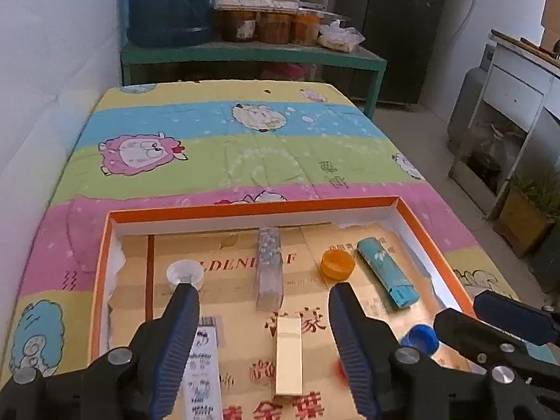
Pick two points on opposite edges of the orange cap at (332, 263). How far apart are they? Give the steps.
Real span ≈ 3.0 cm
Opposite edges: (321, 260), (353, 269)
Apparent span = √((353 - 321)² + (269 - 260)²) = 33 px
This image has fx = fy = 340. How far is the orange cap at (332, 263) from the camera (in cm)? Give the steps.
Distance = focal length × real span / apparent span = 340 × 3.0 / 33 = 30.9 cm
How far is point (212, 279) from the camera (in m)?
0.276
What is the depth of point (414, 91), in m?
2.085
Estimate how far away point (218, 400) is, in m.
0.186
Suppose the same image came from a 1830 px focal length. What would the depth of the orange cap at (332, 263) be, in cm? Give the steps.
Distance = focal length × real span / apparent span = 1830 × 3.0 / 33 = 166.4 cm
